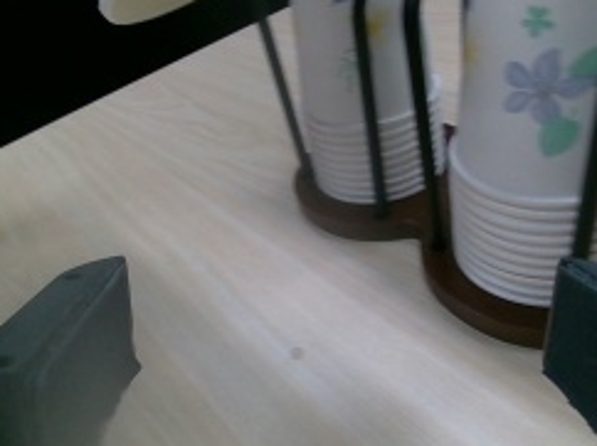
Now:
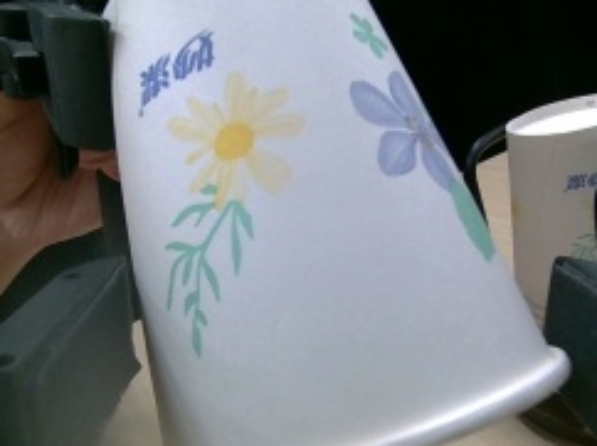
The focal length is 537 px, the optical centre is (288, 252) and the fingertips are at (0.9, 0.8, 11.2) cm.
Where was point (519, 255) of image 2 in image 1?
[302, 70]
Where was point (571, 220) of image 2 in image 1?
[338, 35]
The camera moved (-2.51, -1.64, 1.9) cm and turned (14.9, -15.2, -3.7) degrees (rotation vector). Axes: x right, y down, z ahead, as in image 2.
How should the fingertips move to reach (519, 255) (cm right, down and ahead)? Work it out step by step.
Match in image 1: (302, 70)
Lens distortion: small
With the camera's turn undone = (302, 70) rotated by (-14.9, 15.2, 3.7) degrees = (452, 218)
Shift in x = 452 − 519 = -67 px
Pixels from centre = 452 − 288 = 164 px
Depth = (focal length × move right − pixels from centre × move ahead) ÷ shift = (537 × (-2.51) − 164 × 1.9) ÷ (-67) = (-1347.87 − 311.6) ÷ (-67) = -1659.47 ÷ (-67) = 24.8 cm
Right of the camera = (x − centre x) × depth ÷ focal length = (519 − 288) × 24.8 ÷ 537 = 10.7 cm
Down from the camera = (y − centre y) × depth ÷ focal length = (255 − 252) × 24.8 ÷ 537 = 0.1 cm
From the fingertips = (right, down, depth) − fingertips = (10.7, 0.1, 24.8) − (0.9, 0.8, 11.2) = (9.8, -0.7, 13.6) cm
Would the fingertips close on that exact spot? no
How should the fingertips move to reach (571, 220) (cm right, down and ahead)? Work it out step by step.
Match in image 1: (338, 35)
Lens distortion: small
With the camera's turn undone = (338, 35) rotated by (-14.9, 15.2, 3.7) degrees = (491, 185)
Shift in x = 491 − 571 = -80 px
Pixels from centre = 491 − 288 = 203 px
Depth = (focal length × move right − pixels from centre × move ahead) ÷ shift = (537 × (-2.51) − 203 × 1.9) ÷ (-80) = (-1347.87 − 385.7) ÷ (-80) = -1733.57 ÷ (-80) = 21.7 cm
Right of the camera = (x − centre x) × depth ÷ focal length = (571 − 288) × 21.7 ÷ 537 = 11.4 cm
Down from the camera = (y − centre y) × depth ÷ focal length = (220 − 252) × 21.7 ÷ 537 = -1.3 cm
From the fingertips = (right, down, depth) − fingertips = (11.4, -1.3, 21.7) − (0.9, 0.8, 11.2) = (10.5, -2.1, 10.5) cm
Would the fingertips close on that exact spot? no
